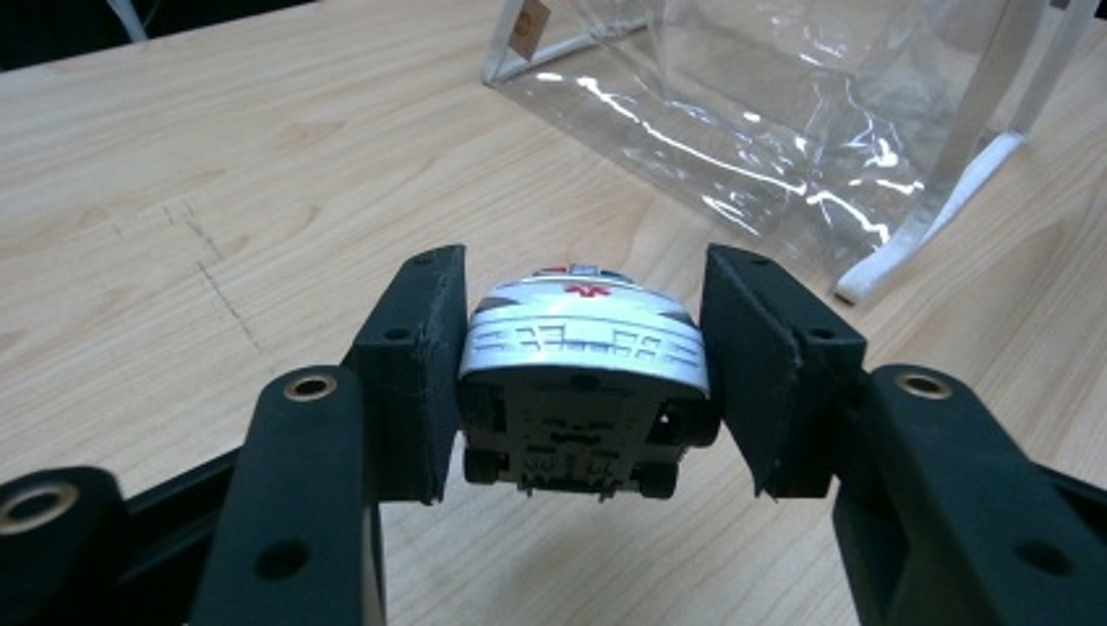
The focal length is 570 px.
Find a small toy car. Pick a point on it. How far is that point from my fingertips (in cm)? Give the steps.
Where the fingertips would meet: at (578, 288), depth ~ 10.8 cm
Small toy car: at (586, 408), depth ~ 9.5 cm
Ahead = object depth - fingertip depth = 9.5 - 10.8 = -1.3 cm
Right of the fingertips ~ 0.1 cm
Down from the fingertips ~ 2.1 cm
Straight-line distance = sqrt(ahead**2 + right**2 + down**2) = sqrt((-1.3)**2 + 0.1**2 + 2.1**2) = 2.5 cm
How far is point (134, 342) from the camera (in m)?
0.202
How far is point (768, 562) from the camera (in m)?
0.157
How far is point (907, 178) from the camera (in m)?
0.263
